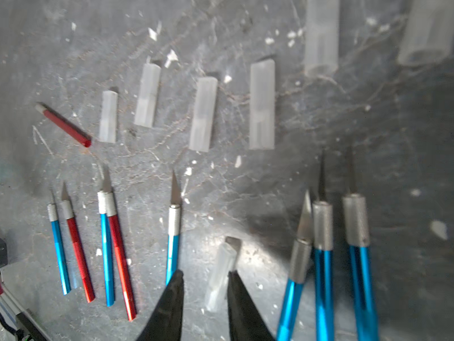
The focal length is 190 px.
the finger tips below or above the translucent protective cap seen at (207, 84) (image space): below
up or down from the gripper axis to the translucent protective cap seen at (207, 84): up
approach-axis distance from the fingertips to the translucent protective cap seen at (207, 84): 2.4 inches
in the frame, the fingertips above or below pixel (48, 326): above
